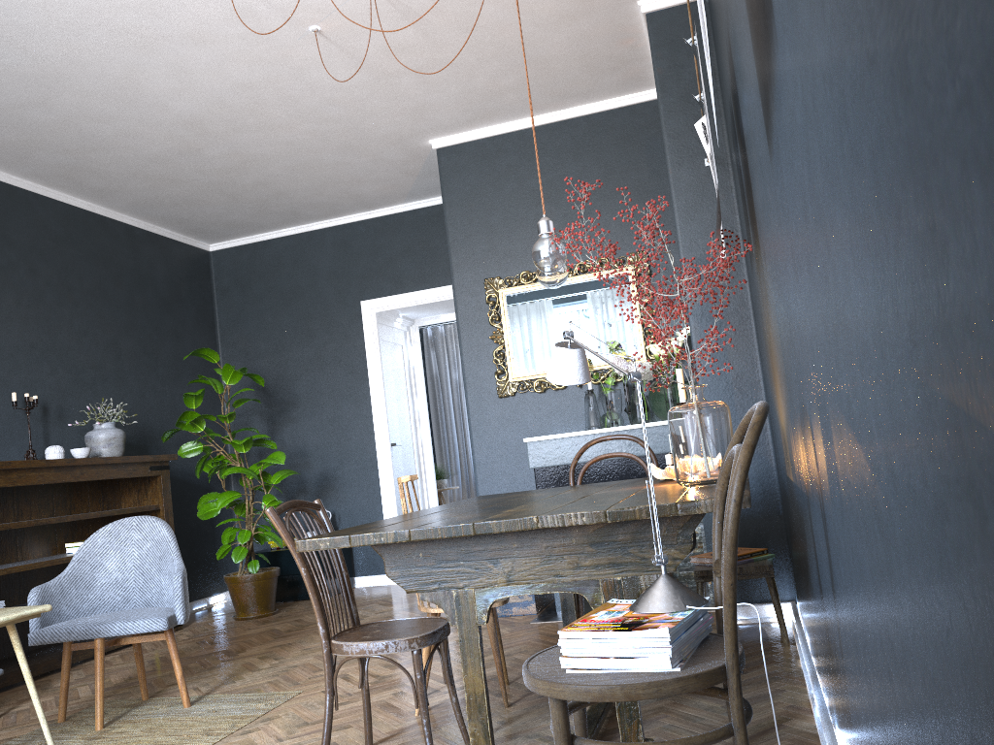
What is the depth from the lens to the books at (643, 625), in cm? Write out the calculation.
Opposite edges: (579, 617), (709, 615)
Actual span across the view ≈ 26.1 cm
Span in the image = √((709 − 579)² + (617 − 615)²) = 130 px
Focal length ≈ 860 px
Distance from the camera = focal length × actual span ÷ span in the image = 860 × 26.1 ÷ 130 = 172.7 cm
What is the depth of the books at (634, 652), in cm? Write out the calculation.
Opposite edges: (560, 655), (711, 629)
Actual span across the view ≈ 30.9 cm
Span in the image = √((711 − 560)² + (655 − 629)²) = 153 px
Distance from the camera = focal length × actual span ÷ span in the image = 860 × 30.9 ÷ 153 = 173.7 cm
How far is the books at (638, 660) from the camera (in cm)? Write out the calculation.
Opposite edges: (560, 666), (709, 634)
Actual span across the view ≈ 30.7 cm
Span in the image = √((709 − 560)² + (666 − 634)²) = 152 px
Distance from the camera = focal length × actual span ÷ span in the image = 860 × 30.7 ÷ 152 = 173.7 cm
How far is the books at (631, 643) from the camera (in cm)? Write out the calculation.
Opposite edges: (560, 651), (713, 619)
Actual span across the view ≈ 31.3 cm
Span in the image = √((713 − 560)² + (651 − 619)²) = 156 px
Distance from the camera = focal length × actual span ÷ span in the image = 860 × 31.3 ÷ 156 = 172.6 cm
